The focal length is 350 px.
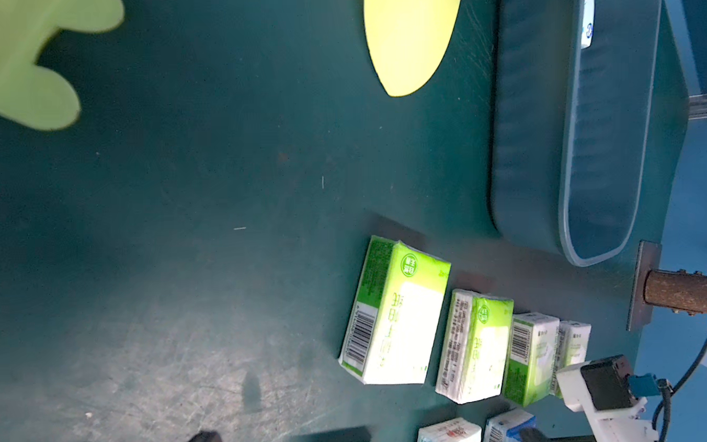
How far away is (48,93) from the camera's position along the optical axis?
104 millimetres

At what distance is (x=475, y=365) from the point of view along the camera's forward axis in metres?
0.24

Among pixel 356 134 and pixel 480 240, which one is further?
pixel 480 240

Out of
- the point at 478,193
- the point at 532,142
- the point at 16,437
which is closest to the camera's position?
the point at 16,437

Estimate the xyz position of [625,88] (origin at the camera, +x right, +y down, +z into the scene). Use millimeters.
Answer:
(254, -115, 316)

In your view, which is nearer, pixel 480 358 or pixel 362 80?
pixel 362 80

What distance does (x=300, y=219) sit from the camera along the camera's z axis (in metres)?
0.18

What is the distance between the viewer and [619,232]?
307 mm

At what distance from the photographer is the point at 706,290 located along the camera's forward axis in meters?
0.53

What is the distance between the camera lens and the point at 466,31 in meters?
0.24

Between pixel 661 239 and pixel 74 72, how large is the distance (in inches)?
34.48

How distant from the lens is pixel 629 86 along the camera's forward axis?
12.35 inches

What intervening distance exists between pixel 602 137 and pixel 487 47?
16.5cm

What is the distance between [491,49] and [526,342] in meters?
0.23

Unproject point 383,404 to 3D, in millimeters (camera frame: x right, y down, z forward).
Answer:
(21, 114, 230)

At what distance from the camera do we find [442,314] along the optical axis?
0.26 meters

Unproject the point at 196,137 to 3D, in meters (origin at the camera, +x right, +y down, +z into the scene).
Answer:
(-0.064, -0.032, 0.149)

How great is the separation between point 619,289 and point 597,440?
0.36 metres

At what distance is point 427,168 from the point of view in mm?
233

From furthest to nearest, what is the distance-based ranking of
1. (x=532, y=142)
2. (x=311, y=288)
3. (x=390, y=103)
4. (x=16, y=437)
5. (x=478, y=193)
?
(x=478, y=193), (x=532, y=142), (x=390, y=103), (x=311, y=288), (x=16, y=437)

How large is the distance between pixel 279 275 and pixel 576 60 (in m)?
0.21

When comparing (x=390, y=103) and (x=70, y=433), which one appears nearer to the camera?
(x=70, y=433)

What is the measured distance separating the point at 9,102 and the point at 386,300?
0.16m
